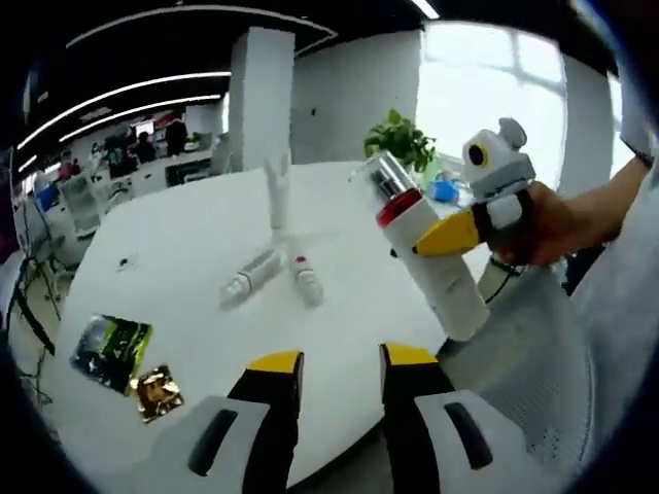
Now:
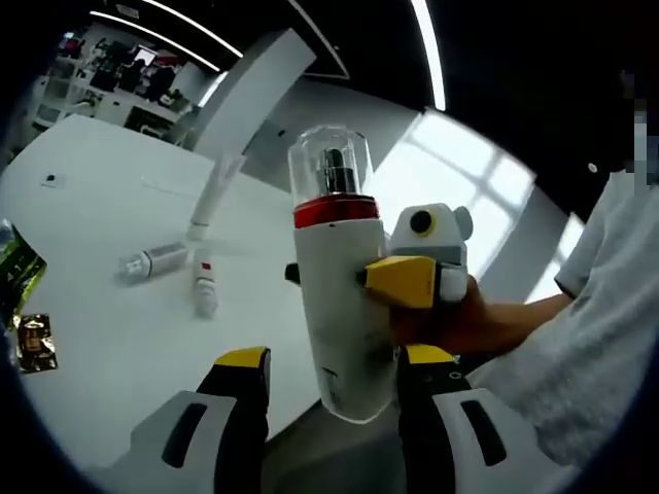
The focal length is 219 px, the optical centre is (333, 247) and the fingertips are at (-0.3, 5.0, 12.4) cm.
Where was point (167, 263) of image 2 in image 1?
[264, 272]
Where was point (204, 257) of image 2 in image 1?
[296, 252]
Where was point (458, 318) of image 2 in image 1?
[541, 226]
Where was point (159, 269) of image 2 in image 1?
[258, 280]
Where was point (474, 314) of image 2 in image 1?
[556, 217]
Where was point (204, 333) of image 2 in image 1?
[318, 319]
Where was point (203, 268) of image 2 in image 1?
[298, 262]
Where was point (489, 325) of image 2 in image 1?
[578, 222]
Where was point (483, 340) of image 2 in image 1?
[580, 236]
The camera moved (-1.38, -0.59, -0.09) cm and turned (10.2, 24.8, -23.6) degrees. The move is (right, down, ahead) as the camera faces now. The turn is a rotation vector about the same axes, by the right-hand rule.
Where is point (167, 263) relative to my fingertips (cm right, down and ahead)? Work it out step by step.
Match in image 1: (264, 272)
Lens distortion: too large to triangulate
Estimated depth ≈ 24.5 cm
Right of the camera ≈ -23.7 cm
Down from the camera ≈ 2.4 cm
Offset = (right, down, depth) − fingertips = (-23.7, 2.4, 24.5) − (-0.3, 5.0, 12.4) = (-23.4, -2.6, 12.1) cm
If I closed now, would that point be between the fingertips? no
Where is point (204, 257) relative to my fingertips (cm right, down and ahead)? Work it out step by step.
Match in image 1: (296, 252)
Lens distortion: too large to triangulate
Estimated depth ≈ 30.0 cm
Right of the camera ≈ -20.2 cm
Down from the camera ≈ 1.6 cm
Offset = (right, down, depth) − fingertips = (-20.2, 1.6, 30.0) − (-0.3, 5.0, 12.4) = (-19.9, -3.4, 17.6) cm
If I closed now, would that point be between the fingertips? no
